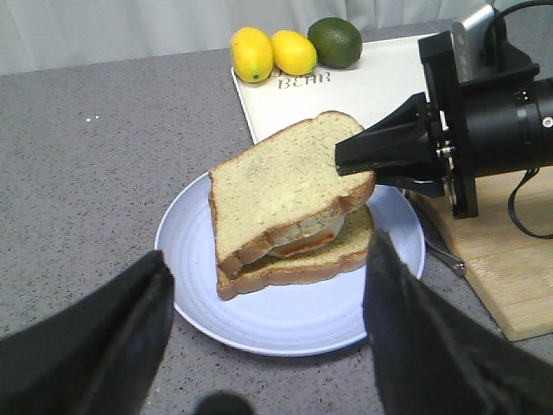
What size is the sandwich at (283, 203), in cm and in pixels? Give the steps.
Real size ≈ 13.7 cm
Opposite edges: (212, 218), (374, 186)
Apparent size = √((374 - 212)² + (218 - 186)²) = 165 px
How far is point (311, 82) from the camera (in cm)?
62.2
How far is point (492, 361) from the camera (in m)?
0.069
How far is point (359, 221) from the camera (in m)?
0.376
